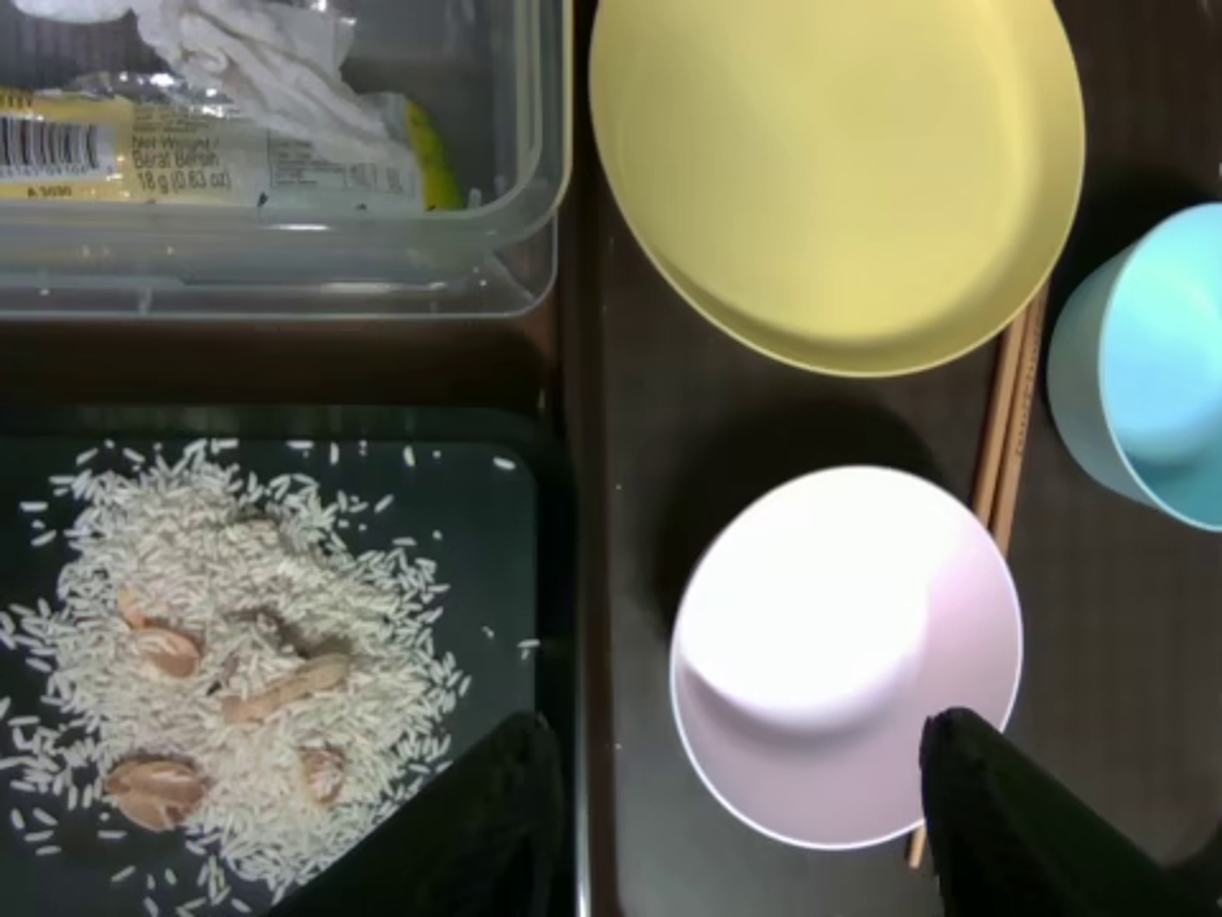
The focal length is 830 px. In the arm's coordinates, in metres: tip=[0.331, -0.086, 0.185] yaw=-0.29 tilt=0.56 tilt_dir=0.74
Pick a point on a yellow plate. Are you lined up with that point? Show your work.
Yellow plate: pixel (843, 136)
Going straight down, the gripper lands at: (558, 569)
Offset right in the image ~ 0.101 m
Offset up in the image ~ 0.158 m
Image right, in the arm's axes = (cos(yaw), sin(yaw)) = (cos(-0.29), sin(-0.29)) = (0.958, -0.286)
Image up, in the arm's axes = (-sin(yaw), cos(yaw)) = (0.286, 0.958)
Move = offset right * image right + offset up * image up = 0.101 * (0.958, -0.286) + 0.158 * (0.286, 0.958) = (0.142, 0.122) m
Target = tip + move = (0.331, -0.086) + (0.142, 0.122) = (0.473, 0.036) m
Length of the move = sqrt(0.142**2 + 0.122**2) = 0.187 m
Lined up (within 0.02 m)? 0.187 >= 0.02, so no
